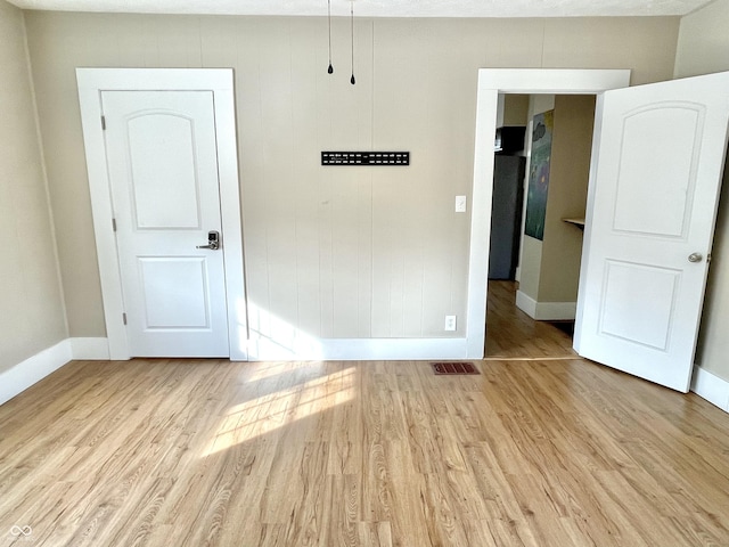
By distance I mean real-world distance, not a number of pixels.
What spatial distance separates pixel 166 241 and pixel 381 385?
1.95 metres

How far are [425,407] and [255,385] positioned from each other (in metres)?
1.20

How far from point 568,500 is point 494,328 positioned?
231 centimetres

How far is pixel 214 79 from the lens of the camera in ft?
9.65

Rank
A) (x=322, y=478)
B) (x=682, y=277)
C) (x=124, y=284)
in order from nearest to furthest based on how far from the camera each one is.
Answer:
(x=322, y=478), (x=682, y=277), (x=124, y=284)

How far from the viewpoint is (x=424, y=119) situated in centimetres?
304

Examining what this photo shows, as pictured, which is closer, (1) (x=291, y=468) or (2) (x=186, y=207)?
(1) (x=291, y=468)

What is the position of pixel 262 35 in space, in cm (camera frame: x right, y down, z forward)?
(-71, -167, 291)

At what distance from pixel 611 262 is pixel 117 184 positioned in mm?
3714

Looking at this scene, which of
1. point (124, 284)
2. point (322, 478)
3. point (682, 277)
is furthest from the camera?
point (124, 284)

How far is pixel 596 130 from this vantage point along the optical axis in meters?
3.14

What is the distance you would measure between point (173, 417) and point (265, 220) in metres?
1.49

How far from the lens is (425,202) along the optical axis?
3.16 m

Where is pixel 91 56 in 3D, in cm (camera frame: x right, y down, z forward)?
(-192, -153, 293)

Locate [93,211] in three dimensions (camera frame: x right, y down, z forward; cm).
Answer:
(-204, -47, 313)

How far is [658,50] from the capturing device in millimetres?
2988

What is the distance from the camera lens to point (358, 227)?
3.19 meters

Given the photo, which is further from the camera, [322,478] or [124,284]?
[124,284]

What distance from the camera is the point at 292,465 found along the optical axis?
210cm

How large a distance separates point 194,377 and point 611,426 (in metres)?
2.78

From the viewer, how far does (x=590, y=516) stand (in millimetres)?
1766

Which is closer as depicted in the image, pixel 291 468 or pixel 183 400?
pixel 291 468

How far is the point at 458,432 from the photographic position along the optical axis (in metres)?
2.38
